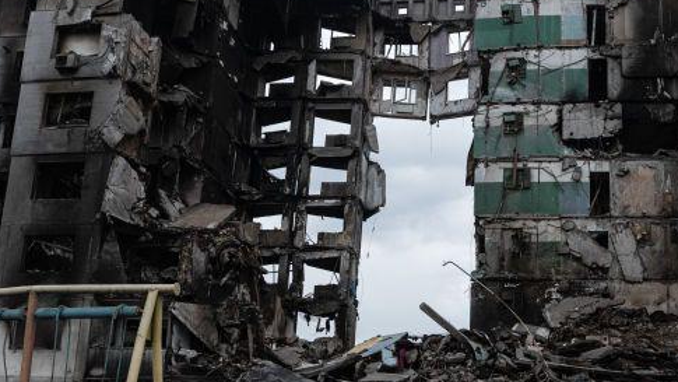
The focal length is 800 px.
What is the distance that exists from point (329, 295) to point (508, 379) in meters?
21.0

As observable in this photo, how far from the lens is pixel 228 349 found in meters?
29.8

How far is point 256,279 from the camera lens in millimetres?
31150

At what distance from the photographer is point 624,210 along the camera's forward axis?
3198 centimetres

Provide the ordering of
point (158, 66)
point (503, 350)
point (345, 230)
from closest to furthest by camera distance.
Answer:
point (503, 350) → point (158, 66) → point (345, 230)

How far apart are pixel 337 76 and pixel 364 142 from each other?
164 inches

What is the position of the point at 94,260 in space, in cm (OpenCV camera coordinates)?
(-872, 263, 3059)

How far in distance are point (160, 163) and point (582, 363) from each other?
20.7 metres

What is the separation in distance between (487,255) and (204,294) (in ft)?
37.4

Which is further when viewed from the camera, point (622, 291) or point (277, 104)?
point (277, 104)

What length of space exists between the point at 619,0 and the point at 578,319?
1542 centimetres

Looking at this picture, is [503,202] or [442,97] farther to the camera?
[442,97]

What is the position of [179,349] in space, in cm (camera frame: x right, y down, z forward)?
(-562, 572, 2946)

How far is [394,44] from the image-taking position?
48095mm

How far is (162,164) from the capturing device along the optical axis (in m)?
35.5

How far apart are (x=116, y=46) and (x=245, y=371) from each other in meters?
14.8

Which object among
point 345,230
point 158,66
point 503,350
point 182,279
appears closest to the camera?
point 503,350

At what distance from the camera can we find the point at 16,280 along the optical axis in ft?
102

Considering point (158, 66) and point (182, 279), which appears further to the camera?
point (158, 66)

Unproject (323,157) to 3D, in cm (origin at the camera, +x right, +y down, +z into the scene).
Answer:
(-70, -173, 4380)

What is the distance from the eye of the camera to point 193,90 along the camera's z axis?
128 feet

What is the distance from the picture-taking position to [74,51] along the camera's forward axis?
3410cm

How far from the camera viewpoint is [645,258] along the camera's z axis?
101 feet
